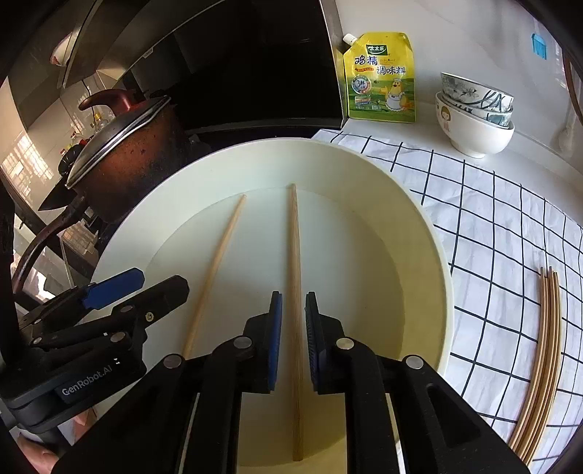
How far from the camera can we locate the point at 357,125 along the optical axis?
336 millimetres

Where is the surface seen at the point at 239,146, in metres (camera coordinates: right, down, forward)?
(-0.053, -0.102, 0.202)

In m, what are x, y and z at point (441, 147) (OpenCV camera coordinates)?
(0.229, -0.156, 0.265)

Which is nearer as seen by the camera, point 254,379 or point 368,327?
point 254,379

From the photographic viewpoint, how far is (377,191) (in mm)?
153

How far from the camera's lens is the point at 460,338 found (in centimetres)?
13.3

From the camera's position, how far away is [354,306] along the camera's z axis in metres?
0.150

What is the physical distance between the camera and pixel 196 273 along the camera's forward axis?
0.651ft

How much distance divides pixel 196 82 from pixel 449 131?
509 millimetres

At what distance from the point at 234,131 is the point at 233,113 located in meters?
0.045

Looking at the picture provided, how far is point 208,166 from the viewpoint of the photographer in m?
0.215

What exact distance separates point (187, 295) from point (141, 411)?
0.089 m

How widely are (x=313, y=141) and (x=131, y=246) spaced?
0.708 ft

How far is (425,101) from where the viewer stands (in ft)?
0.922

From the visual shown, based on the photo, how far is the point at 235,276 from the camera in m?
0.186

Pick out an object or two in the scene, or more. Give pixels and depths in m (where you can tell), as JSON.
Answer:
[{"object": "wide white basin", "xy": [430, 233], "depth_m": 0.104}, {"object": "white checked cloth", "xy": [492, 218]}, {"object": "yellow seasoning pouch", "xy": [380, 78], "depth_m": 0.279}]

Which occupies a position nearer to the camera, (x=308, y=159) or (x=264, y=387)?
(x=264, y=387)
